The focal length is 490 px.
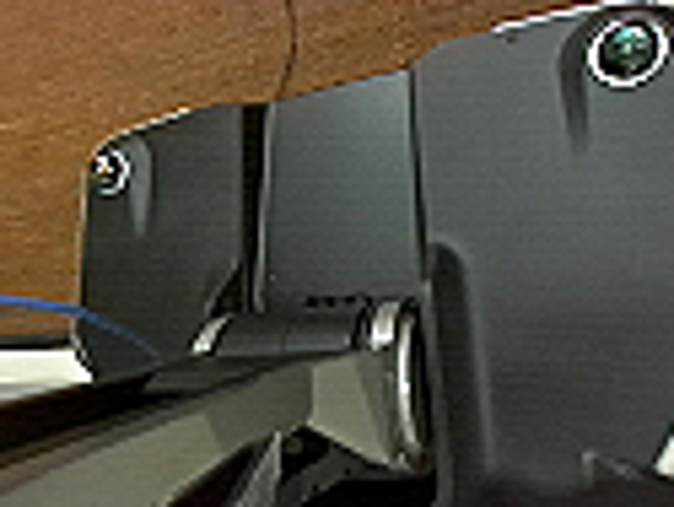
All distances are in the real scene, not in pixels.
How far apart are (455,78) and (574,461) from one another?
1.072 ft

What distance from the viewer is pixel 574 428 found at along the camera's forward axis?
0.35 metres

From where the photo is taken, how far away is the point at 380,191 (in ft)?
1.56

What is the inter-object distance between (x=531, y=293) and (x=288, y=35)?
23.29 inches

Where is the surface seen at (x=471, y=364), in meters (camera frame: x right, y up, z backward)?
(0.107, -0.087, -0.380)

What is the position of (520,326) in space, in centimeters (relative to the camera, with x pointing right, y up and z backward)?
(14.4, -5.7, -37.5)

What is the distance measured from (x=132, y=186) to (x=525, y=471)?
1.615 ft

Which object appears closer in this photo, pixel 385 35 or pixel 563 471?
pixel 563 471

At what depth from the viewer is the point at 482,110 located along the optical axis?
16.43 inches

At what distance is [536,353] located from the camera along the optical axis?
0.37 meters

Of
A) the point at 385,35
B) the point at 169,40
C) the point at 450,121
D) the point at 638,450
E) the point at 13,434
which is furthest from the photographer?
the point at 169,40

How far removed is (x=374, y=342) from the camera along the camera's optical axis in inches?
12.86

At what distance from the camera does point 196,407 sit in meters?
0.18

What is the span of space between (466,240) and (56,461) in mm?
331

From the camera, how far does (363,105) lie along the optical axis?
50.0 centimetres

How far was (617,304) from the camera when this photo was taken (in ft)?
1.17

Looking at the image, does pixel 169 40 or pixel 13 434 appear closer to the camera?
pixel 13 434

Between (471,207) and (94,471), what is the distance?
13.28 inches

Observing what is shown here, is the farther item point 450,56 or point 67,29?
point 67,29

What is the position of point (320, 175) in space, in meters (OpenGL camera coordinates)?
(-0.016, 0.081, -0.504)

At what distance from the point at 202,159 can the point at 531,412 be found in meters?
0.41

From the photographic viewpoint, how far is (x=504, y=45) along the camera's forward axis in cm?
41.9

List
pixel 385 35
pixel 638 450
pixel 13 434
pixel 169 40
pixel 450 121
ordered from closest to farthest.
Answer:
pixel 13 434, pixel 638 450, pixel 450 121, pixel 385 35, pixel 169 40
